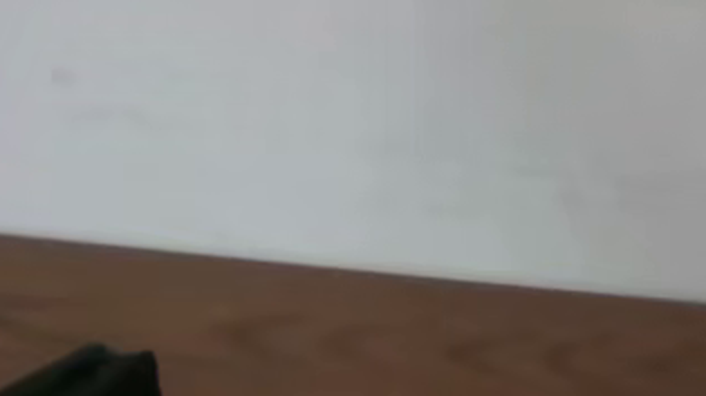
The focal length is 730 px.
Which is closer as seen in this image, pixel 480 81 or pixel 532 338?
pixel 480 81

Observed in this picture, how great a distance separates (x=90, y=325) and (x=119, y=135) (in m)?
0.159

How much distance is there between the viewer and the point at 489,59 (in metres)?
0.620

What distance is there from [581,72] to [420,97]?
14.7 cm

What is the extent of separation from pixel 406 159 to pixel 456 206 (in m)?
0.072

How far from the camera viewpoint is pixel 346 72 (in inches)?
24.81

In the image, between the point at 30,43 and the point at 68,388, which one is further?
the point at 30,43

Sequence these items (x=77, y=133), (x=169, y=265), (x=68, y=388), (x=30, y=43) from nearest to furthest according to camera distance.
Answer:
(x=68, y=388) < (x=30, y=43) < (x=77, y=133) < (x=169, y=265)

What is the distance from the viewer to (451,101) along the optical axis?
64.3cm

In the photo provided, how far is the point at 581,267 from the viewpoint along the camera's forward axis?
745 millimetres

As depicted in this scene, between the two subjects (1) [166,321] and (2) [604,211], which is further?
(2) [604,211]

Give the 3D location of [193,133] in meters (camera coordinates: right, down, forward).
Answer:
(-0.134, -0.058, 0.666)

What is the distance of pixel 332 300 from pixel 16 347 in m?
0.251

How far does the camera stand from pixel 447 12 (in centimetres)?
59.8

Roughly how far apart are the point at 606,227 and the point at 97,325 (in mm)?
470

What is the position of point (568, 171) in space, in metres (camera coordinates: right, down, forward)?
(0.207, -0.025, 0.681)

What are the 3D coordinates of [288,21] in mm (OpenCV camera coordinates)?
(-51, -146, 607)

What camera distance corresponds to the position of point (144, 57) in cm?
62.9

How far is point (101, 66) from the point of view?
63.5 centimetres

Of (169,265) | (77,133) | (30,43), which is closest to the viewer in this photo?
(30,43)

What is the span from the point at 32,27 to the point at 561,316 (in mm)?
541

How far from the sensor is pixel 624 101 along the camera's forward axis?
0.640m

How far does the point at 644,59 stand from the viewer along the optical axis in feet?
2.024
